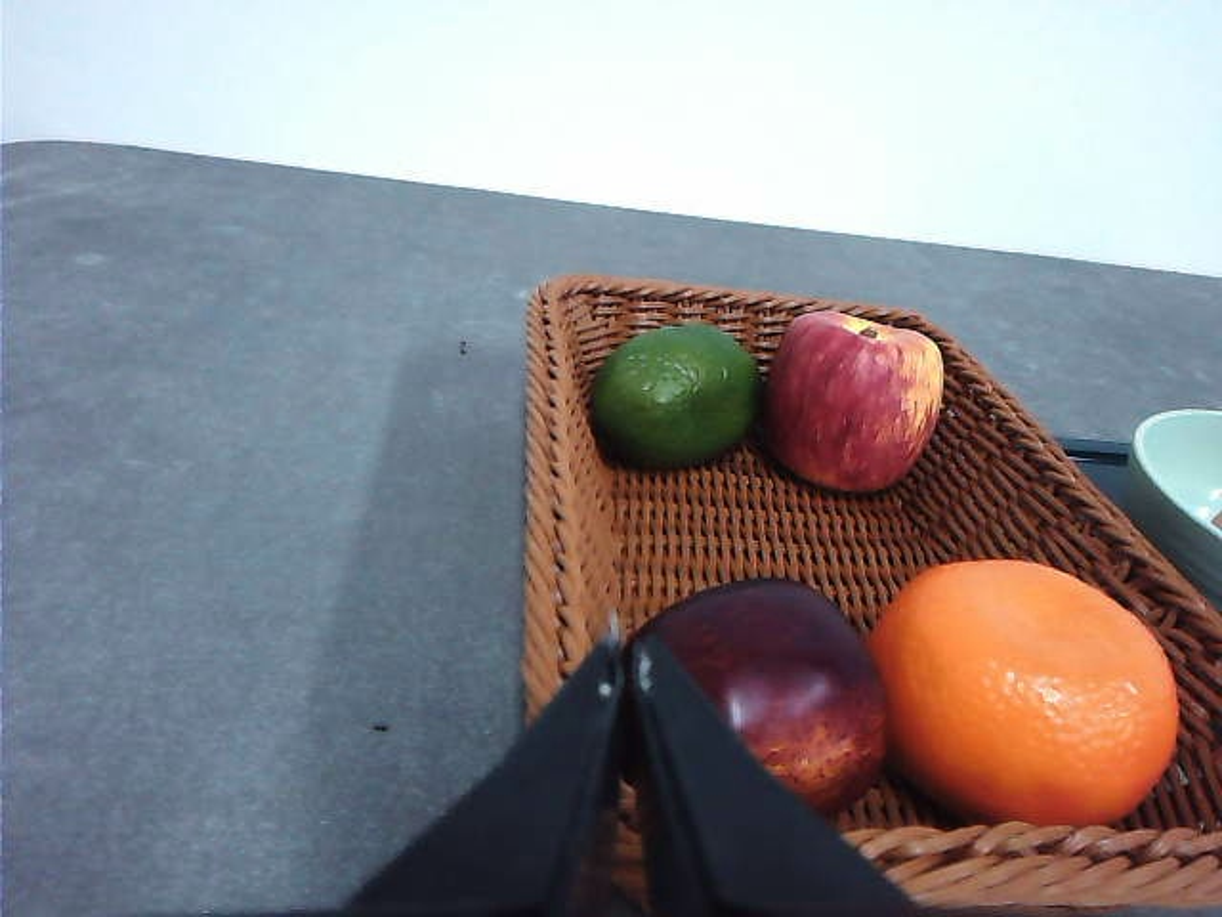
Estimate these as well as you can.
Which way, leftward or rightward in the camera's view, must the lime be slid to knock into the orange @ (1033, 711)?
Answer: Rightward.
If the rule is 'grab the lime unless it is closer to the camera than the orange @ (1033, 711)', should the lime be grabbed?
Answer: Yes.
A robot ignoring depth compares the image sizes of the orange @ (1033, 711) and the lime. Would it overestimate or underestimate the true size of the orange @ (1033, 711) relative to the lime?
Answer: Overestimate.
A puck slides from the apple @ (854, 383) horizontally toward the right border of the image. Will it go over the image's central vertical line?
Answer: No.
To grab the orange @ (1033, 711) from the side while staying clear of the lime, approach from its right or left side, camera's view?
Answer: Right.
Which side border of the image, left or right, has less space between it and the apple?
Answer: Right.
